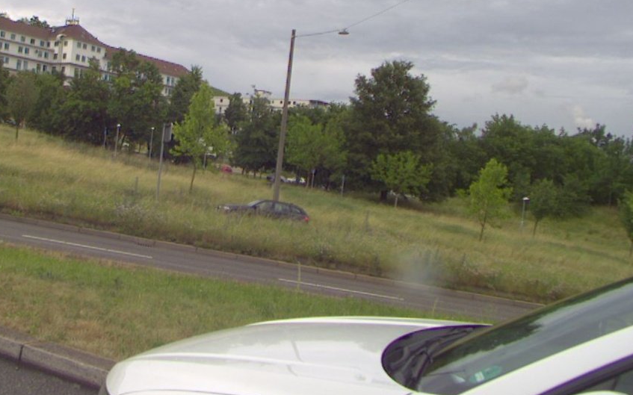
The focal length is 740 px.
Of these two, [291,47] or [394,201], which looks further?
[394,201]

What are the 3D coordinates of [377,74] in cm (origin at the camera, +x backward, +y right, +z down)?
(-8143, 622, -1273)

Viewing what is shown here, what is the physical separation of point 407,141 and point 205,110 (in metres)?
35.1

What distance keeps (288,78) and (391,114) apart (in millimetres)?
37438

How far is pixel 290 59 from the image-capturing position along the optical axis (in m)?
43.2

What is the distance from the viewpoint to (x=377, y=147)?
3079 inches

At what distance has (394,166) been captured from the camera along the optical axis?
234 feet

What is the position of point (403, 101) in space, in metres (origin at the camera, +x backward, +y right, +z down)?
(-78.65, 8.61, -9.53)

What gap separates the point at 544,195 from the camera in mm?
75562

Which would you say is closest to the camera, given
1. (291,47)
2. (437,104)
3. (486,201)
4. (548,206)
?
(291,47)

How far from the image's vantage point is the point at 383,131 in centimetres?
7754

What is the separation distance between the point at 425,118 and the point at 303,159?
658 inches

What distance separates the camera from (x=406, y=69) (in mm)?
79519

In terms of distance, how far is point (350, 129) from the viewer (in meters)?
78.5

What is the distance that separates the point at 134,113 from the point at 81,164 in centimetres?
2619

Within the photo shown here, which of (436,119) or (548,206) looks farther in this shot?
(436,119)

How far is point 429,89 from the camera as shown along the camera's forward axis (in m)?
81.3

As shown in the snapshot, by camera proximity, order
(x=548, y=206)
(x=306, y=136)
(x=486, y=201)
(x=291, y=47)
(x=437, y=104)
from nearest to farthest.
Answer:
(x=291, y=47) → (x=486, y=201) → (x=306, y=136) → (x=548, y=206) → (x=437, y=104)

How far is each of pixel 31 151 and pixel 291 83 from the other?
2169cm

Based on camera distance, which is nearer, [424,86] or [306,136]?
[306,136]

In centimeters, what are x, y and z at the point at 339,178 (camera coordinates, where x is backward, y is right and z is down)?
(-7720, 215, -183)

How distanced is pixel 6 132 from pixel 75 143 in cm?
757

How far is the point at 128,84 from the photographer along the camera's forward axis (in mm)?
76760
